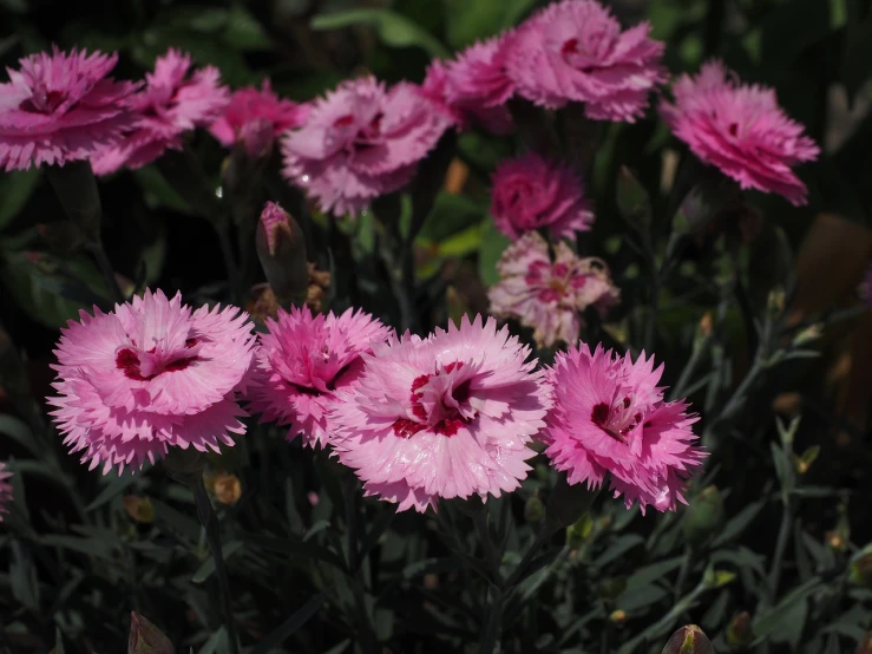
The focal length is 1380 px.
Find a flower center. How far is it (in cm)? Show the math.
Position in the image: (438, 411)
Edges: (395, 435), (471, 380)
Apparent size = √((471 - 395)² + (435 - 380)²) = 94 px
Real size ≈ 1.8 cm
Distance from the camera = focal length × real size / apparent size = 1380 × 1.8 / 94 = 26.4 cm
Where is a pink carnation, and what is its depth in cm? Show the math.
Position in the image: (441, 416)
Edges: (340, 458), (543, 375)
Apparent size = √((543 - 340)² + (458 - 375)²) = 219 px
Real size ≈ 4.2 cm
Distance from the camera = focal length × real size / apparent size = 1380 × 4.2 / 219 = 26.5 cm
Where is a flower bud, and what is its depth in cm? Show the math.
Position in the image: (282, 254)
Edges: (269, 202), (295, 302)
Apparent size = √((295 - 269)² + (302 - 202)²) = 103 px
Real size ≈ 2.4 cm
Distance from the camera = focal length × real size / apparent size = 1380 × 2.4 / 103 = 32.2 cm
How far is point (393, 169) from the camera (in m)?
0.369
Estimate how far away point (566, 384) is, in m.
0.272
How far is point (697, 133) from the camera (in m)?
0.364
